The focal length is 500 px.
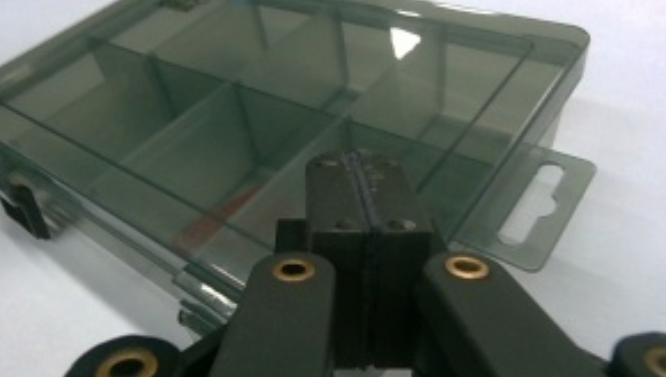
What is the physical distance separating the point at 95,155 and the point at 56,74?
0.305 ft

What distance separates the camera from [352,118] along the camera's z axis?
0.153 meters

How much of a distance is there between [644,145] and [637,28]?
89mm

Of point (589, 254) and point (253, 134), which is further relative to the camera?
point (253, 134)

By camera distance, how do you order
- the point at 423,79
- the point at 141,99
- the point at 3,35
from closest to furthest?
1. the point at 423,79
2. the point at 141,99
3. the point at 3,35

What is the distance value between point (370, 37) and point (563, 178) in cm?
10.7

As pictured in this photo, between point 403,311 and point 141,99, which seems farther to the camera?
point 141,99

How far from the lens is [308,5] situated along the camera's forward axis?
0.721ft

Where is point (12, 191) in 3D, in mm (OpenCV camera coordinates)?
(-114, 1, 173)

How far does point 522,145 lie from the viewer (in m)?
0.133

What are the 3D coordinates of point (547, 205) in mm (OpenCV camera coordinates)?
(56, 5, 132)

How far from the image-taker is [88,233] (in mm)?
181

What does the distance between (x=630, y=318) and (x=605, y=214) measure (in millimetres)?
39

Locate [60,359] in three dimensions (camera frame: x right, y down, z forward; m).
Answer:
(-0.085, 0.054, 0.151)

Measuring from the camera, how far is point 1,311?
16.8 cm

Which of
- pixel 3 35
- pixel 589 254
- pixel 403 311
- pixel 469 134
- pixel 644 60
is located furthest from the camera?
pixel 3 35

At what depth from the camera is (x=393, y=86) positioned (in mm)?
167

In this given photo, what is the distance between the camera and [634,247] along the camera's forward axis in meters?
0.156

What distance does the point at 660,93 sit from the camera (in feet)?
0.683

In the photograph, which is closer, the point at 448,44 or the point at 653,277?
the point at 653,277

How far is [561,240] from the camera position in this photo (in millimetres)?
162

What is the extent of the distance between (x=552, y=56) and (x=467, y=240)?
8.4 centimetres

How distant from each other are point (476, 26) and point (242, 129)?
91 millimetres
